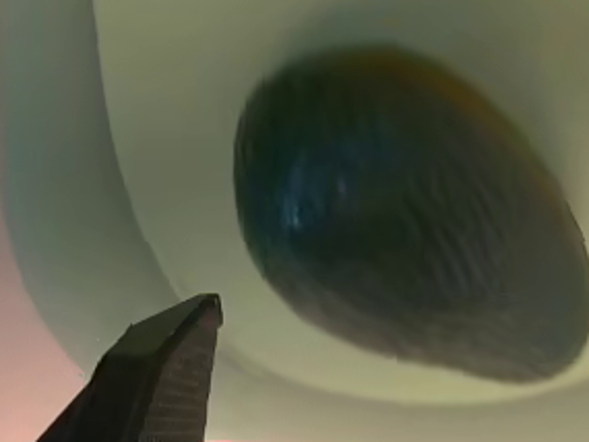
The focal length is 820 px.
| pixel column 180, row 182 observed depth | 0.196 metres |
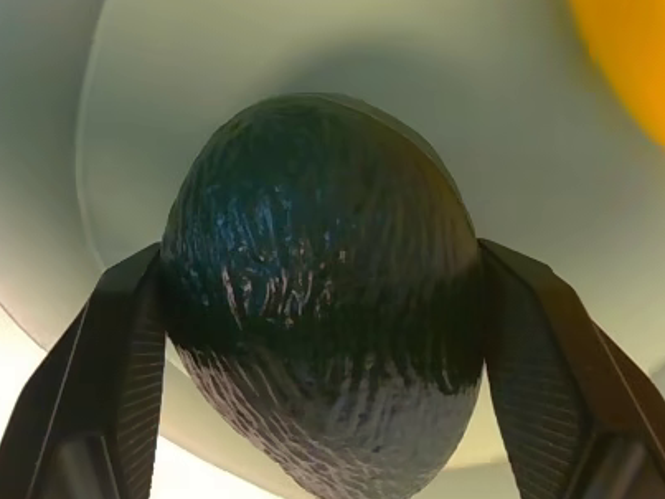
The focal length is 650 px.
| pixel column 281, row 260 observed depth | 0.100 metres |
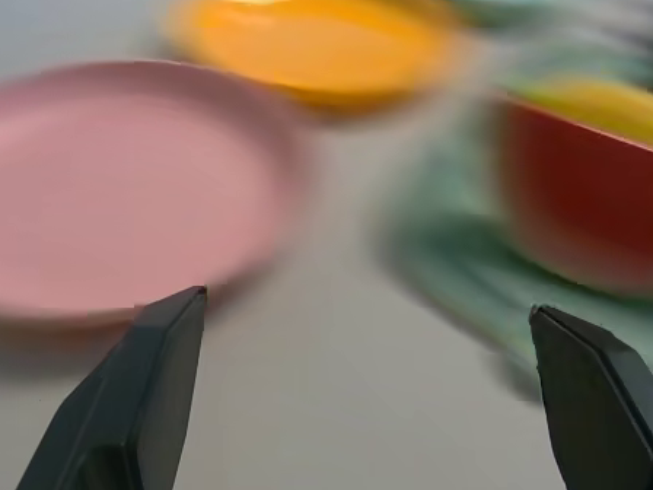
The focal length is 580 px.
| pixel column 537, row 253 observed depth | 0.237 metres |
